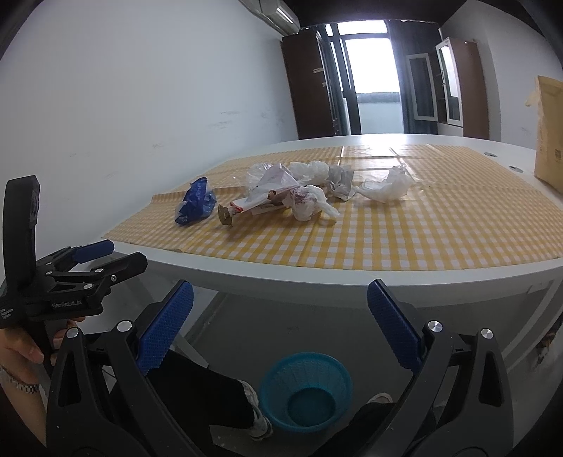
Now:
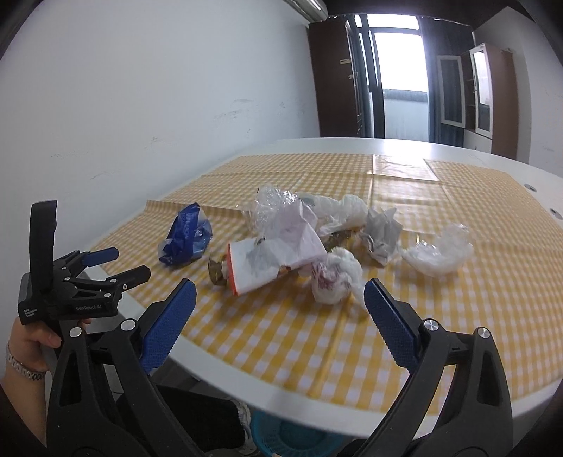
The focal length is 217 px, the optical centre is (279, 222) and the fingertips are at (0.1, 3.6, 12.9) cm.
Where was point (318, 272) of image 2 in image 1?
[294, 193]
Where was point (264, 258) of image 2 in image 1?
[258, 193]
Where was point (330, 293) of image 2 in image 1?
[304, 206]
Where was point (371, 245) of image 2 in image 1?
[332, 186]
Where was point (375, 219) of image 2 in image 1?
[334, 171]
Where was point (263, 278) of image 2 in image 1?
[258, 199]
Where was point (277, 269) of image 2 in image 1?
[267, 193]
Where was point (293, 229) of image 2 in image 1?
[276, 176]
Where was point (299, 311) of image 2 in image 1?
[285, 227]
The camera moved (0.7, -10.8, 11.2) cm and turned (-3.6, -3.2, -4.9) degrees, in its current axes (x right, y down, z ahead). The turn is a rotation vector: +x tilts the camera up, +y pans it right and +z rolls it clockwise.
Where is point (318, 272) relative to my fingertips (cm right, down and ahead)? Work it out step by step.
Match in image 1: (294, 193)
Lens distortion: small
Corrected for the turn = (294, 193) rotated by (3.6, 3.2, 4.9) degrees = (310, 181)
Parallax in y = 181 - 272 = -91 px
Pixels from centre = 181 - 222 = -41 px
Depth = (focal length × move down - pixels from centre × move ahead) / parallax = (217 × (-10.8) - (-41) × 11.2) / (-91) = (-2343.6 - (-459.2)) / (-91) = -1884.4 / (-91) = 20.7 cm
Right of the camera ≈ 3.9 cm
Down from the camera ≈ 5.0 cm
Offset = (right, down, depth) - fingertips = (3.9, 5.0, 20.7) - (0.1, 3.6, 12.9) = (3.8, 1.4, 7.8) cm
Is that point where the fingertips would close? no
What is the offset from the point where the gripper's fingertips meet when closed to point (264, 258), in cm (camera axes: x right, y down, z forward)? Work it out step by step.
Match in image 1: (258, 193)
Lens distortion: small
Corrected for the turn = (258, 193) rotated by (3.6, 3.2, 4.9) degrees = (273, 178)
Parallax in y = 178 - 258 = -80 px
Pixels from centre = 178 - 222 = -44 px
Depth = (focal length × move down - pixels from centre × move ahead) / parallax = (217 × (-10.8) - (-44) × 11.2) / (-80) = (-2343.6 - (-492.8)) / (-80) = -1850.8 / (-80) = 23.1 cm
Right of the camera = (x - centre x) × depth / focal length = (264 - 279) × 23.1 / 217 = -1.6 cm
Down from the camera = (y - centre y) × depth / focal length = (258 - 222) × 23.1 / 217 = 3.8 cm
Offset = (right, down, depth) - fingertips = (-1.6, 3.8, 23.1) - (0.1, 3.6, 12.9) = (-1.7, 0.2, 10.2) cm
Is that point where the fingertips would close? no
